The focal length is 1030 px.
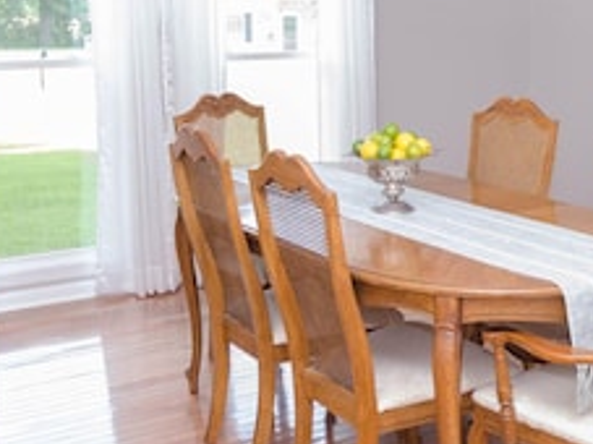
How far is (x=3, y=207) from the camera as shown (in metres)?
5.04

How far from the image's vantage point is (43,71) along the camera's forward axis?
494cm

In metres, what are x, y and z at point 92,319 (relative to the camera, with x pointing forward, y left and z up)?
(4.70, 0.88, -0.43)

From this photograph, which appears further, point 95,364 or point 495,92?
point 495,92

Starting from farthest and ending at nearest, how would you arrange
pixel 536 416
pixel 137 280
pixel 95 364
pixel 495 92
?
pixel 495 92
pixel 137 280
pixel 95 364
pixel 536 416

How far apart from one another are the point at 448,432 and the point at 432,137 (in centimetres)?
361

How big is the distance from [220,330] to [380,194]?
2.23 feet

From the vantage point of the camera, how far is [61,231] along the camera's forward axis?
5.14m

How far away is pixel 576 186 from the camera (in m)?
5.94

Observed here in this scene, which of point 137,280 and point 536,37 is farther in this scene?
point 536,37

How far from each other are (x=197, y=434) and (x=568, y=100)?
11.2 feet

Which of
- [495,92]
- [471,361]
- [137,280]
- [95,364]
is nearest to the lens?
[471,361]

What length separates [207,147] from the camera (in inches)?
115

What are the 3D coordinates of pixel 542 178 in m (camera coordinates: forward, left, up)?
(3.58, -0.87, 0.15)

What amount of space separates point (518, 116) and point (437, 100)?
2.10 m

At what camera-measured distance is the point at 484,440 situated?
255 centimetres

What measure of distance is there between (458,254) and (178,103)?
2.55 m

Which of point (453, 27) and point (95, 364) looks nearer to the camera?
point (95, 364)

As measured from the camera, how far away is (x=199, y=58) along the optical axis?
4.91 metres

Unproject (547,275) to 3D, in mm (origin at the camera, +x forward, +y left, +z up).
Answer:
(2384, -592, -127)

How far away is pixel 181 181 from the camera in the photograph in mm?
3249

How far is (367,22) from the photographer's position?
17.4 feet

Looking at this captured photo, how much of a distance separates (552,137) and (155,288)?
7.28ft
